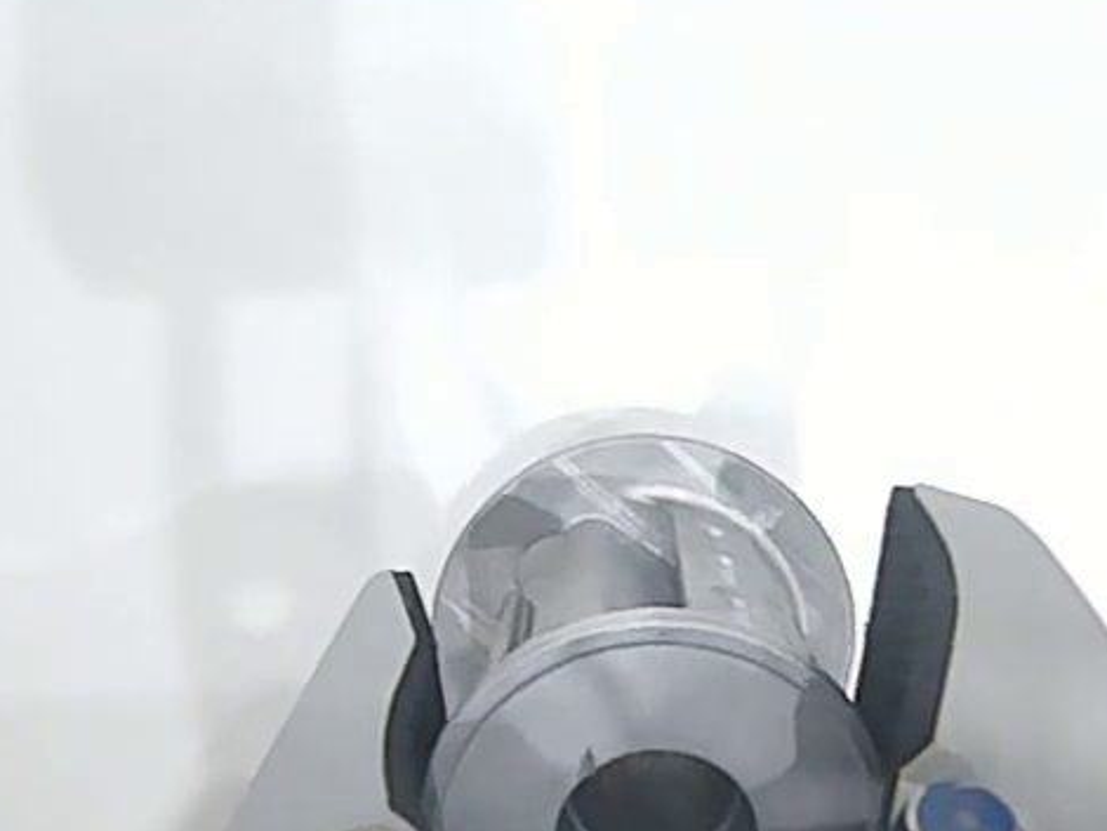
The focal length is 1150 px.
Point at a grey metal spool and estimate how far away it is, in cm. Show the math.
Pixel: (651, 820)
Edge pixels: (441, 735), (865, 735)
Apparent size = 865 − 441 = 424 px
Physical size ≈ 3.7 cm
Depth = focal length × physical size ÷ apparent size = 1150 × 3.7 ÷ 424 = 10.0 cm
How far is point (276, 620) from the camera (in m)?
0.166
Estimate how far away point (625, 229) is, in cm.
16.0
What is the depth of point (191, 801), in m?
0.171
